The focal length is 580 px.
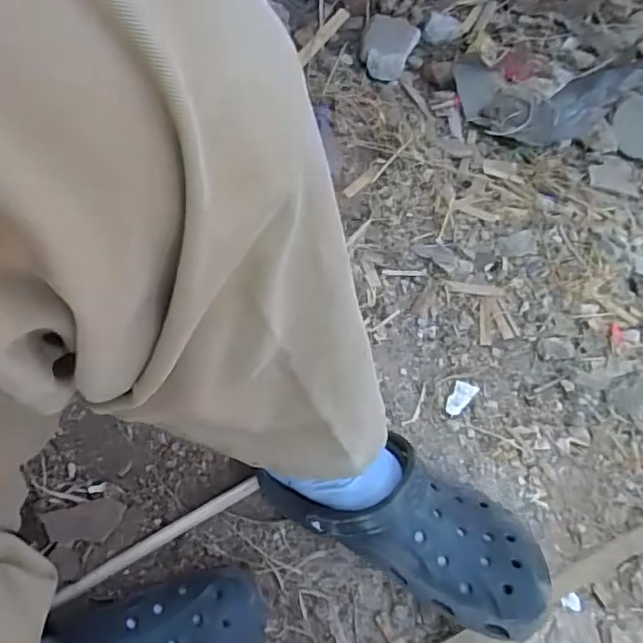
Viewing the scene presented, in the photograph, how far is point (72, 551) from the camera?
546 millimetres

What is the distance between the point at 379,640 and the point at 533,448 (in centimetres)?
25.6

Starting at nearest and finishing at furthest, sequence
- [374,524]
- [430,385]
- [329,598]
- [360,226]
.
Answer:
[374,524] → [329,598] → [430,385] → [360,226]

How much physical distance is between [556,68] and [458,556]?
0.862 m

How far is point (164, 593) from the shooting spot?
1.681 feet

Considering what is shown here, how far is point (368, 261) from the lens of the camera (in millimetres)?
747

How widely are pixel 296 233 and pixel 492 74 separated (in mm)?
915

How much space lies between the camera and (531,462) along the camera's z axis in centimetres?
65.7

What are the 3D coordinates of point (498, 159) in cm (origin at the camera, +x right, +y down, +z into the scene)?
(26.6, -24.6, 88.5)

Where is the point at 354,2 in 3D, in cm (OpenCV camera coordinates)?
(6.0, -58.3, 103.5)

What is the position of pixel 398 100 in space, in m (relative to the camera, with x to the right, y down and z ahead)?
(0.123, -0.354, 0.921)

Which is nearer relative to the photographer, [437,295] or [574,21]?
[437,295]

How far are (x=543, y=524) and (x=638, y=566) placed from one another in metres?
0.097

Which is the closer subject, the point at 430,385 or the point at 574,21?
the point at 430,385

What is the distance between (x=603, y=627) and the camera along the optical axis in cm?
58.6

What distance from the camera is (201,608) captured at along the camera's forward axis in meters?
0.503

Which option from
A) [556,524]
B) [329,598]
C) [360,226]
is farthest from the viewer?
[360,226]

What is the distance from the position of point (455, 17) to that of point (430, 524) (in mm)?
902

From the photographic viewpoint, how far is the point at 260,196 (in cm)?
14.8

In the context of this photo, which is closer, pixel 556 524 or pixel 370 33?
pixel 556 524

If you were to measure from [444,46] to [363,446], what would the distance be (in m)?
0.859

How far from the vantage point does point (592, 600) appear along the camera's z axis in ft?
1.966

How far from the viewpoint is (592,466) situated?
0.665 metres
